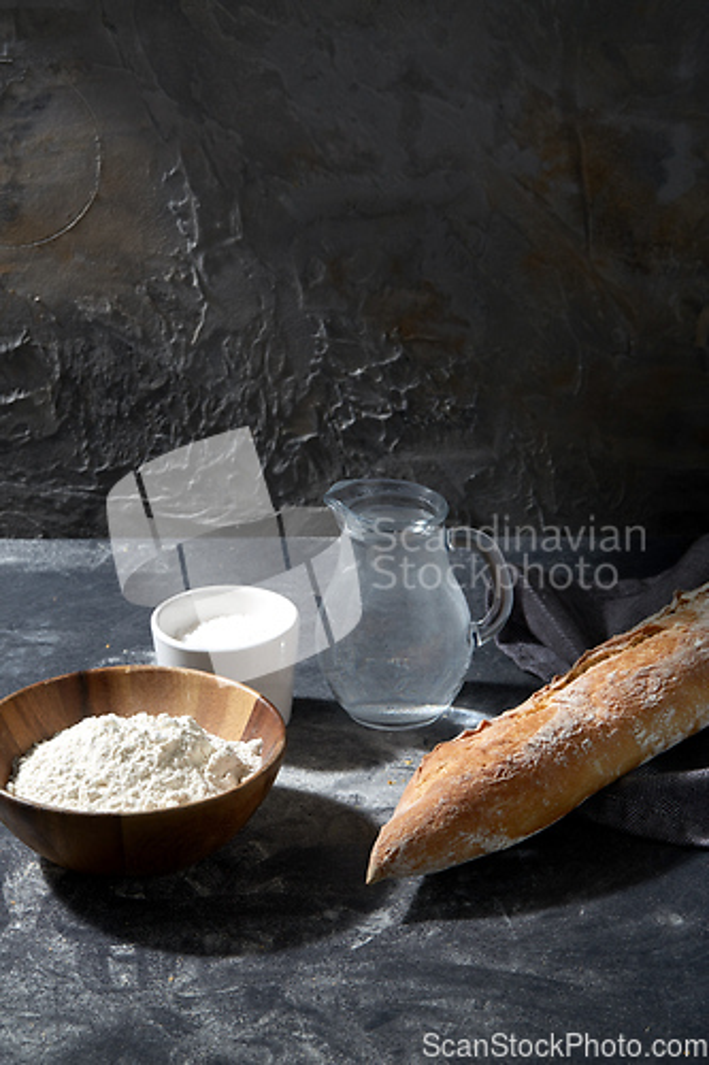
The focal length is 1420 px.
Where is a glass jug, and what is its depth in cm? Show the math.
Pixel: (401, 603)
Opposite edges: (401, 482), (401, 727)
Size in the image = 727 - 482 = 245 px
True size: about 17.0 cm
Depth = focal length * true size / size in the image = 1420 * 17.0 / 245 = 98.5 cm
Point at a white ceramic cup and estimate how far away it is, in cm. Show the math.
Pixel: (233, 637)
Opposite edges: (154, 610), (294, 659)
Size in the image = sqrt((294 - 154)^2 + (659 - 610)^2) = 148 px
True size: about 10.4 cm
Depth = focal length * true size / size in the image = 1420 * 10.4 / 148 = 99.8 cm
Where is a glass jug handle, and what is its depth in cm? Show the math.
Pixel: (497, 580)
Opposite edges: (475, 529), (499, 631)
Size in the image = sqrt((499 - 475)^2 + (631 - 529)^2) = 105 px
True size: about 7.3 cm
Depth = focal length * true size / size in the image = 1420 * 7.3 / 105 = 98.7 cm
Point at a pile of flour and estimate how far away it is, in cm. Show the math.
Pixel: (133, 765)
Opposite edges: (13, 772), (260, 757)
Size in the image = sqrt((260 - 13)^2 + (772 - 757)^2) = 247 px
True size: about 14.8 cm
Depth = focal length * true size / size in the image = 1420 * 14.8 / 247 = 85.1 cm
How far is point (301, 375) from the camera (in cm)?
135.4
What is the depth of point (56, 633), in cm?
115.7
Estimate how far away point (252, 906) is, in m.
0.841
